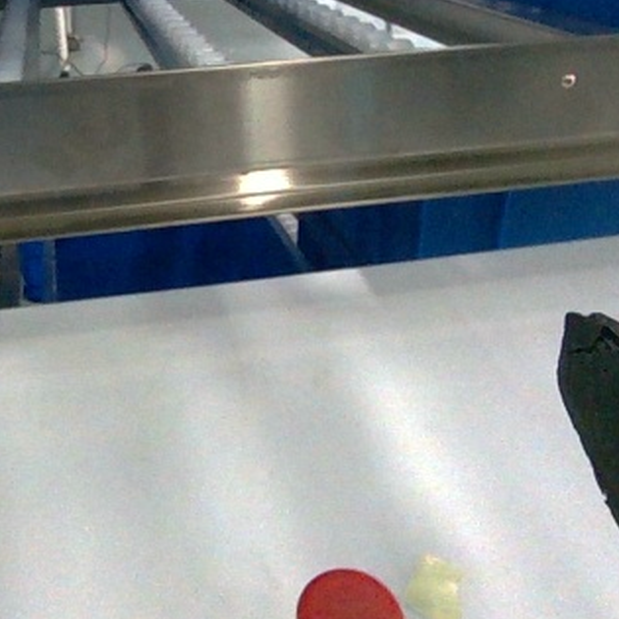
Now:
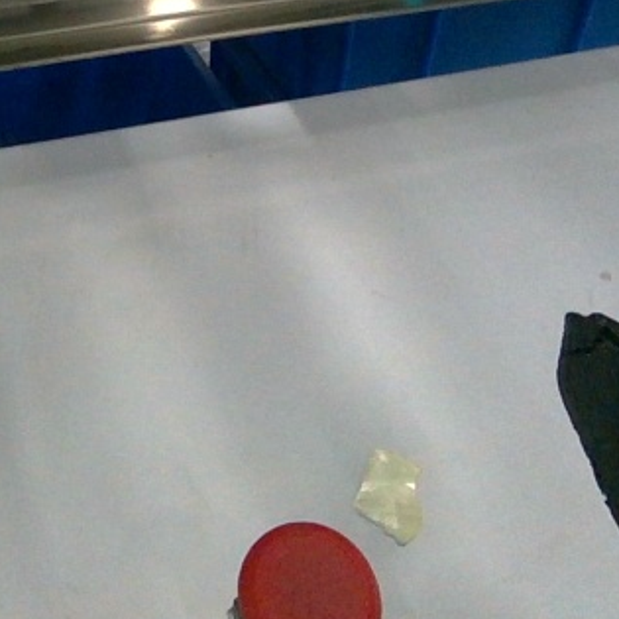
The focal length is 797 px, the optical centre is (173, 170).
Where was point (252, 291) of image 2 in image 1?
[321, 420]
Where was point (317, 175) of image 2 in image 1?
[380, 329]
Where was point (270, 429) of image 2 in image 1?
[332, 531]
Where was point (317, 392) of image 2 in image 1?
[373, 504]
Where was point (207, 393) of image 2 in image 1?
[280, 499]
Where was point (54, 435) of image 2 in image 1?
[153, 522]
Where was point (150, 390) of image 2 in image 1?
[233, 493]
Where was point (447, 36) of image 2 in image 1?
[514, 219]
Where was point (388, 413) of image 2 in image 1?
[433, 526]
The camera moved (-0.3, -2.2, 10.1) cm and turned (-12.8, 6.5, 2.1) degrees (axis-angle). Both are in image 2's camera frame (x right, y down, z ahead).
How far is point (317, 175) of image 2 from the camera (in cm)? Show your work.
Match in image 1: (380, 329)
Lens distortion: small
Without the rotation = (380, 329) rotated by (12.8, -6.5, -2.1) degrees = (285, 142)
Shift in y = 142 − 175 = -33 px
Pixels from centre = 142 − 170 = -28 px
Depth = (focal length × move down − pixels from centre × move ahead) / shift = (797 × (-2.2) − (-28) × 10.1) / (-33) = (-1753.4 − (-282.8)) / (-33) = -1470.6 / (-33) = 44.6 cm
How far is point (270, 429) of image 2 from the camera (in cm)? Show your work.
Match in image 1: (332, 531)
Lens distortion: small
Without the rotation = (332, 531) rotated by (12.8, -6.5, -2.1) degrees = (241, 325)
Shift in y = 325 − 429 = -104 px
Pixels from centre = 325 − 170 = 155 px
Depth = (focal length × move down − pixels from centre × move ahead) / shift = (797 × (-2.2) − 155 × 10.1) / (-104) = (-1753.4 − 1565.5) / (-104) = -3318.9 / (-104) = 31.9 cm
